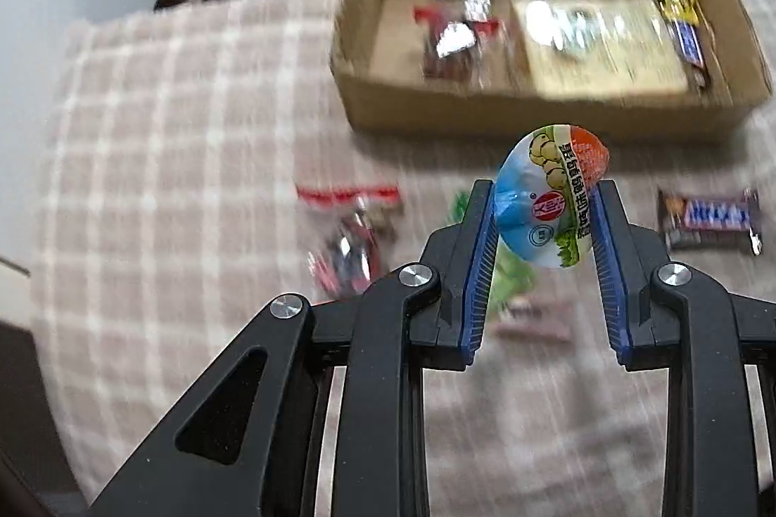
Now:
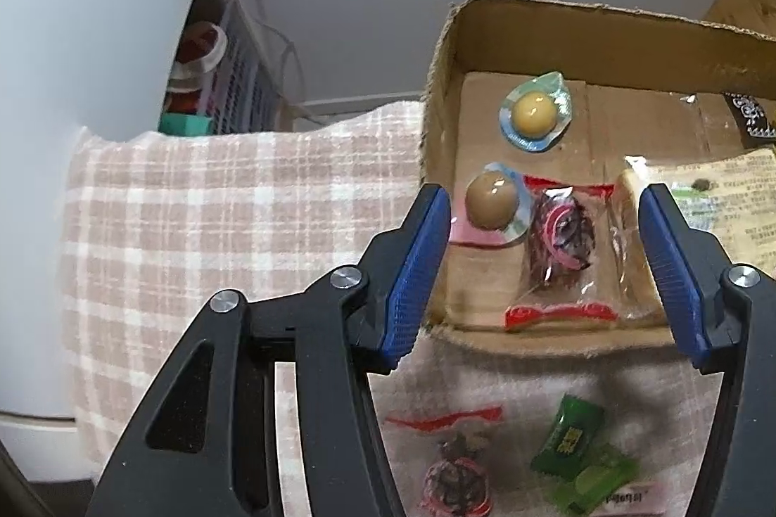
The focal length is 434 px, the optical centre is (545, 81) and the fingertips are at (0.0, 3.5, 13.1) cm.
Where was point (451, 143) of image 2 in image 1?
out of view
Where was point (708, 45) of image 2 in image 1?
out of view
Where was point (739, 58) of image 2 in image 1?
out of view
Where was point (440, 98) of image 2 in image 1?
out of view
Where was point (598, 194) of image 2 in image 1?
[491, 19]
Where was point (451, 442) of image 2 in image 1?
[349, 216]
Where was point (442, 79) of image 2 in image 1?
out of view
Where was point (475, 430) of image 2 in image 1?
[373, 208]
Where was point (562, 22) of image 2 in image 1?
out of view
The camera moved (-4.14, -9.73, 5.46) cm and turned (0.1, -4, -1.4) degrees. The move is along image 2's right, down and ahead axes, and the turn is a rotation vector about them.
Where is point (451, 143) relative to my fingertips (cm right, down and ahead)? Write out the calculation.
In image 1: out of view, so can't triangulate
Depth ≈ 22.8 cm
Right of the camera = (x - centre x) · depth / focal length = (451 - 545) · 22.8 / 434 = -4.9 cm
Down from the camera = (y - centre y) · depth / focal length = (143 - 81) · 22.8 / 434 = 3.3 cm
Offset = (right, down, depth) - fingertips = (-4.9, 3.3, 22.8) - (0.0, 3.5, 13.1) = (-4.9, -0.2, 9.7) cm
Between the fingers? no
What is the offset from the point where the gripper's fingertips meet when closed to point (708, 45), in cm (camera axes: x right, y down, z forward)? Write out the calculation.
In image 1: out of view, so can't triangulate
Depth ≈ 26.0 cm
Right of the camera ≈ 10.3 cm
Down from the camera ≈ -2.3 cm
Offset = (right, down, depth) - fingertips = (10.3, -2.3, 26.0) - (0.0, 3.5, 13.1) = (10.3, -5.8, 12.9) cm
Between the fingers? no
